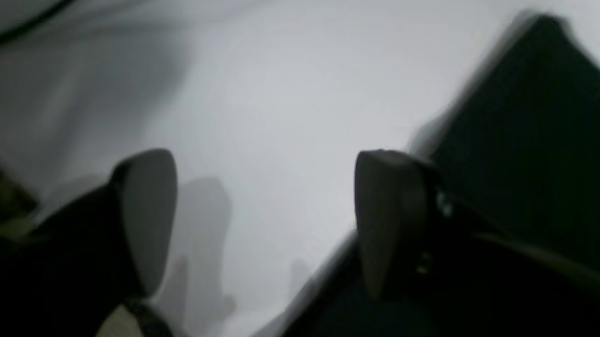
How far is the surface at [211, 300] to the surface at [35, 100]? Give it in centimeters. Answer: Straight line: 16.3 cm.
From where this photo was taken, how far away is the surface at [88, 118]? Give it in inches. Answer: About 8.1 in.
